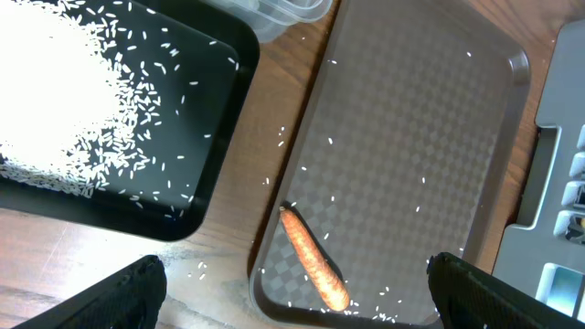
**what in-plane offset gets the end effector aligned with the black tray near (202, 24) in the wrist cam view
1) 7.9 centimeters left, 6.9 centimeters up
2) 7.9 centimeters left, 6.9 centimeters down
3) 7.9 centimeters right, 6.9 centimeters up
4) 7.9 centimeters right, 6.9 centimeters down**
1) 7.9 centimeters left, 6.9 centimeters up

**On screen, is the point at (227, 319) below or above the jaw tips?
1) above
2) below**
2) below

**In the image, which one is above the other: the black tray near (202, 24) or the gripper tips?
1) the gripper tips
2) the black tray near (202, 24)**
2) the black tray near (202, 24)

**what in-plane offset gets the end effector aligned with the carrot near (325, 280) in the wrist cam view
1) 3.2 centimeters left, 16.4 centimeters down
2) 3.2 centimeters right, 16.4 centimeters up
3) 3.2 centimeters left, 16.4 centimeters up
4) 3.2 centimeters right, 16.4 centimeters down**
4) 3.2 centimeters right, 16.4 centimeters down

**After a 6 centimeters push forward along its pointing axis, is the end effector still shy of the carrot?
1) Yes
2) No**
1) Yes

